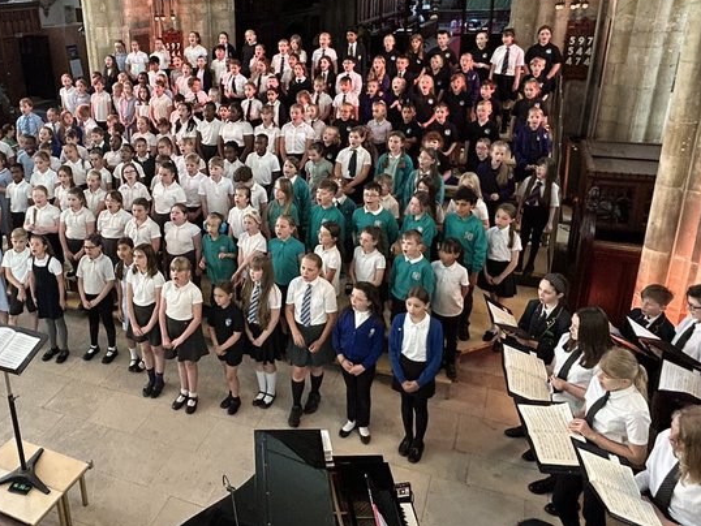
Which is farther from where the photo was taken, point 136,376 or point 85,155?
point 85,155

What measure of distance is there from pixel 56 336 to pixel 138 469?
7.03ft

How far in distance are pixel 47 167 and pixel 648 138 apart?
26.5 ft

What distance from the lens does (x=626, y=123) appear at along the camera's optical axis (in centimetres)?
1010

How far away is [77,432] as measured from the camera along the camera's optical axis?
19.3 ft

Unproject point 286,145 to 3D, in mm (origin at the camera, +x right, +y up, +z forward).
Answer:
(-912, 1592, 9009)

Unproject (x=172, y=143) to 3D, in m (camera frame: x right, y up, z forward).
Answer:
(-2.50, 1.67, 9.11)

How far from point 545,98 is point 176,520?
7.79 meters

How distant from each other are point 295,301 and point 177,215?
5.09 ft

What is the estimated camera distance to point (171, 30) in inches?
565

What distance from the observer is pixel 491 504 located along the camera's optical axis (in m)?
5.52

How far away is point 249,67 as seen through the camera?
39.3 ft

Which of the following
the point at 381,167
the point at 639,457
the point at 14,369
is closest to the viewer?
the point at 14,369

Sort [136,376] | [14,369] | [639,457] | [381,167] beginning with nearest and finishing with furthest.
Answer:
[14,369], [639,457], [136,376], [381,167]

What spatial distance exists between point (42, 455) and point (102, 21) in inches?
427

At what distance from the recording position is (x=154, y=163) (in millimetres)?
9016

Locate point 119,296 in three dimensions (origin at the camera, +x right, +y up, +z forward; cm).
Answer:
(-252, -35, 709)

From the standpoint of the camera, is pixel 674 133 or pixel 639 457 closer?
pixel 639 457

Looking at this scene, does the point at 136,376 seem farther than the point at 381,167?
No

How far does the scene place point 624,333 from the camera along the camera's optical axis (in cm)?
610

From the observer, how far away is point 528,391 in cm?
483

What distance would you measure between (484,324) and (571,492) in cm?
322

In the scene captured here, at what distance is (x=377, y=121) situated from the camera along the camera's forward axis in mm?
9339
